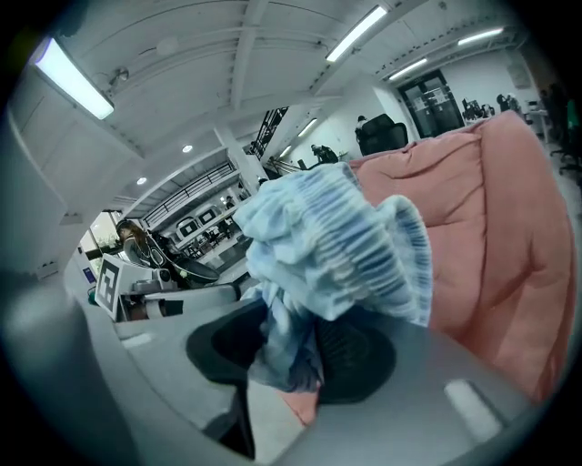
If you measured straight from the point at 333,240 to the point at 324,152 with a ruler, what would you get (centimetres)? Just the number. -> 427
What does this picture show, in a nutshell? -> It shows a gripper at a striped piece of fabric next to a pink padded seat or cushion in an open office-like room.
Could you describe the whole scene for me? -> A wide-angle view from a gripper shows its dark jaws at a crumpled blue and white striped cloth, with a padded pink seat or cushion beside it. Behind them is a large indoor workspace with office chairs, desks and a railing. Long bright lights hang from the white ceiling.
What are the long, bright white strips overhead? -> They are ceiling lights.
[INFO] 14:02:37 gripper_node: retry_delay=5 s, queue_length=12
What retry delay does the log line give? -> 5 s
